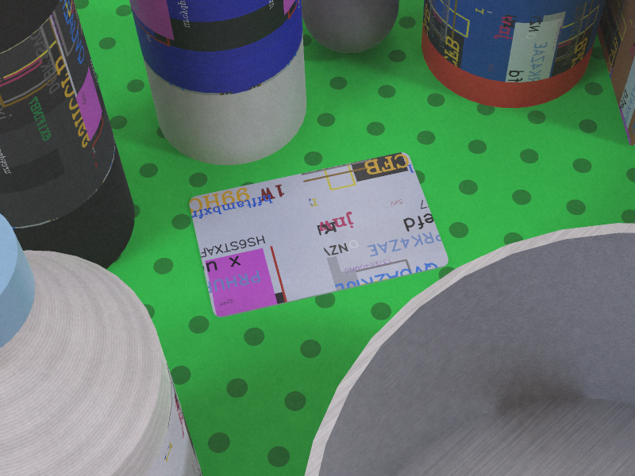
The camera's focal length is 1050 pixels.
**Question:** So how far away from us is point (448, 372) in this picture? (Unit: meters)
**Answer:** 0.300m

**Question:** Please tell me whether the card located at (314, 234) or point (577, 239) is farther from the camera.
**Answer:** the card located at (314, 234)

**Question:** Distance of point (579, 370) relative to the card located at (314, 234)? (Unit: meters)
**Answer:** 0.109m

**Question:** the depth at point (88, 247)? (Unit: meters)
**Answer:** 0.363m

